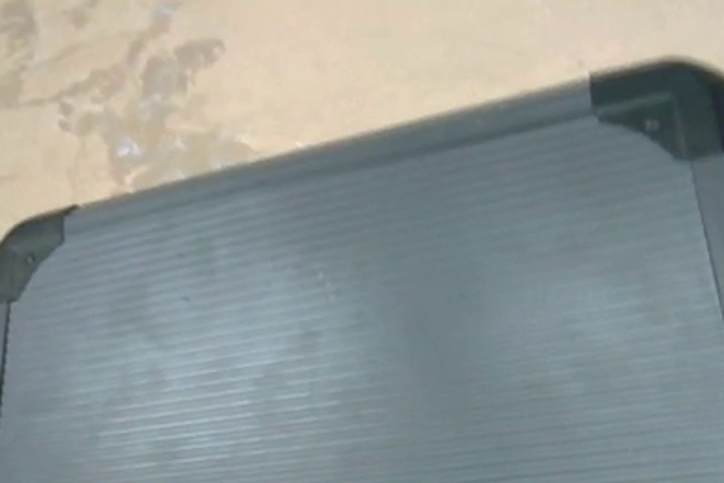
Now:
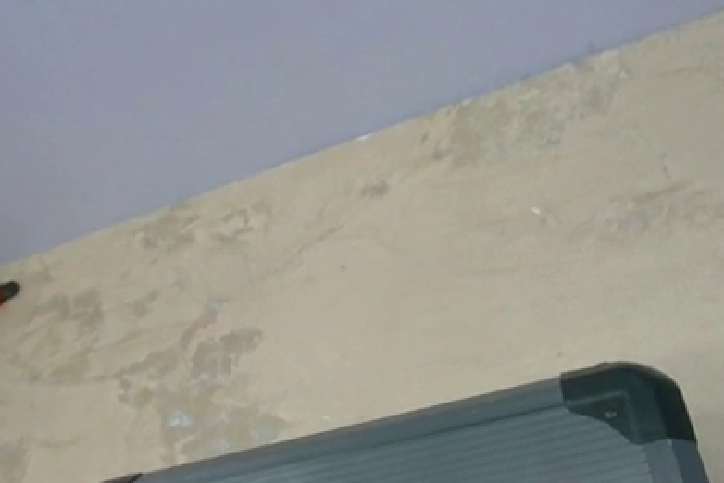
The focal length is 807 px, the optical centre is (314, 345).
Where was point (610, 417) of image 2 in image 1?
[650, 127]
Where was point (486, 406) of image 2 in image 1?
[492, 115]
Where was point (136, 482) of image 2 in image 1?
[69, 215]
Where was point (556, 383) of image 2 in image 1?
[584, 86]
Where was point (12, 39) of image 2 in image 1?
out of view
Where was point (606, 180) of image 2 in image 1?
out of view
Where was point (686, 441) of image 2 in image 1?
out of view
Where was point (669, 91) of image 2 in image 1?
out of view
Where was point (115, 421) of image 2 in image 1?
[56, 151]
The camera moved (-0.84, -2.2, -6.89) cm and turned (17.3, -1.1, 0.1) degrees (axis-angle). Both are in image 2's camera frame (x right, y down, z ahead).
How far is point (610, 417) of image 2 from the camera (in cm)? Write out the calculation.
In image 1: (650, 127)
Lens distortion: small
Corrected for the turn = (650, 127) rotated by (-17.3, 1.1, -0.1) degrees = (656, 374)
Shift in x = 656 - 610 = 46 px
Pixels from centre = 656 - 314 = 342 px
Depth = (focal length × move right - pixels from centre × move ahead) / shift = (807 × (-0.84) - 342 × (-6.89)) / 46 = (-677.88 - (-2356.38)) / 46 = 1678.5 / 46 = 36.5 cm
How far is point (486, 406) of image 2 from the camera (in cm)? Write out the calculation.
In image 1: (492, 115)
Lens distortion: small
Corrected for the turn = (492, 115) rotated by (-17.3, 1.1, -0.1) degrees = (501, 364)
Shift in y = 364 - 406 = -42 px
Pixels from centre = 364 - 345 = 19 px
Depth = (focal length × move down - pixels from centre × move ahead) / shift = (807 × (-2.2) - 19 × (-6.89)) / (-42) = (-1775.4 - (-130.91)) / (-42) = -1644.49 / (-42) = 39.2 cm
